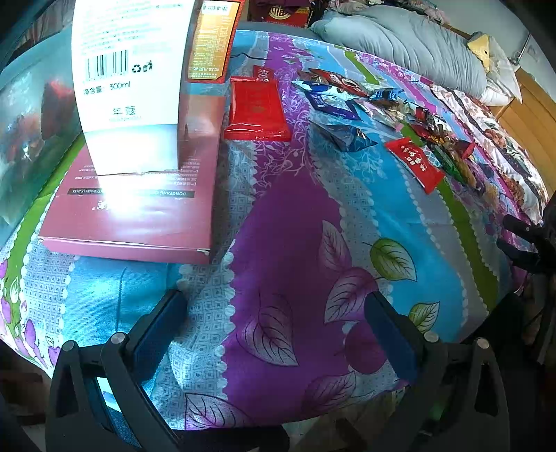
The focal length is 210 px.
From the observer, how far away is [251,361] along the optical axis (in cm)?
9.3

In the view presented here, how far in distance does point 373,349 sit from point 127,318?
0.481 feet

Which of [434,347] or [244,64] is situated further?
[244,64]

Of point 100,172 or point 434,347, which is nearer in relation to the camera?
point 434,347

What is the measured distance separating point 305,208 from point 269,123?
105mm

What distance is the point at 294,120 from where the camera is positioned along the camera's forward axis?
8.01 inches

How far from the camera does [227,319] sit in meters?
0.102

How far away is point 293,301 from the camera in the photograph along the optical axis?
11.5 cm

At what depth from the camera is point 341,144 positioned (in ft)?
0.613

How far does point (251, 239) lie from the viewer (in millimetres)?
118

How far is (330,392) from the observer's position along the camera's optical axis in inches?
3.68

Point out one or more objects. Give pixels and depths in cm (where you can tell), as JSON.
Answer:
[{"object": "red packet", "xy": [415, 163], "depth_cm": 20.4}, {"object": "grey quilt", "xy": [399, 41]}, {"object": "red flat box", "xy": [257, 107], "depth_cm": 19.2}, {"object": "flat maroon box", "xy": [138, 208], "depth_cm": 10.2}, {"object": "white carton", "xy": [128, 80], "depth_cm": 6.2}]

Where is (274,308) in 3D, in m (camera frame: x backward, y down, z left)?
(-0.110, 0.041, 0.001)

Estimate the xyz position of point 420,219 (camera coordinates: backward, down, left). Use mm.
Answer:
(-175, -12, -141)

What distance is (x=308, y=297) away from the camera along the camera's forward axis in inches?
4.69

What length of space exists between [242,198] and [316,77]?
264 millimetres

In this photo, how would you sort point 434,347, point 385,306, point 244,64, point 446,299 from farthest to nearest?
point 244,64
point 446,299
point 385,306
point 434,347

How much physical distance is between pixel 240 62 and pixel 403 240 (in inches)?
14.81
